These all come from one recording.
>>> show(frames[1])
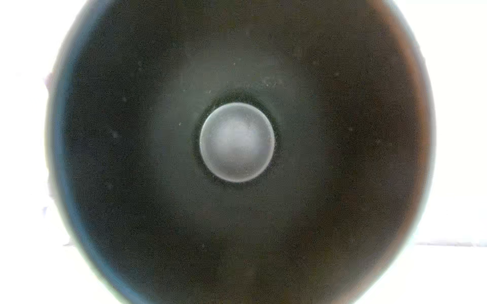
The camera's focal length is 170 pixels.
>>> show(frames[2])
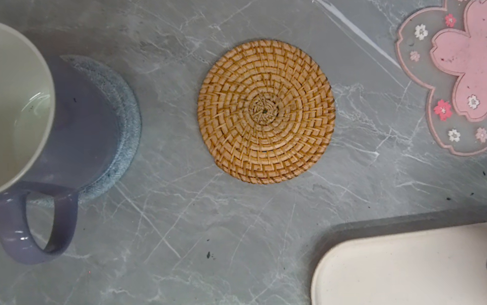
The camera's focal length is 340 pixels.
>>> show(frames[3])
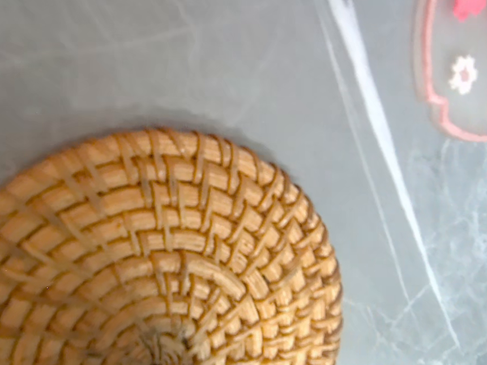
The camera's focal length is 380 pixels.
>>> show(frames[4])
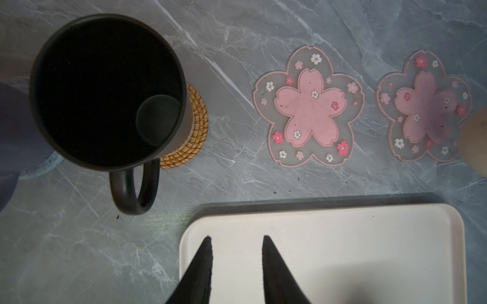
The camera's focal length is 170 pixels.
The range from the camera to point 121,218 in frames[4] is 8 in.
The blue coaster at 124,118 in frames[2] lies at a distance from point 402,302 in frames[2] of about 10 in.
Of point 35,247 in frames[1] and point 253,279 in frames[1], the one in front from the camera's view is point 253,279 in frames[1].
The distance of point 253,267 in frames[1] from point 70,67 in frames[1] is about 4 in.
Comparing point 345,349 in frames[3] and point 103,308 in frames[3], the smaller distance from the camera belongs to point 103,308 in frames[3].
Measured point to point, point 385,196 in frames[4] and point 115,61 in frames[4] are 14 in apart.
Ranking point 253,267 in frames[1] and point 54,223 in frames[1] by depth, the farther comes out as point 54,223 in frames[1].
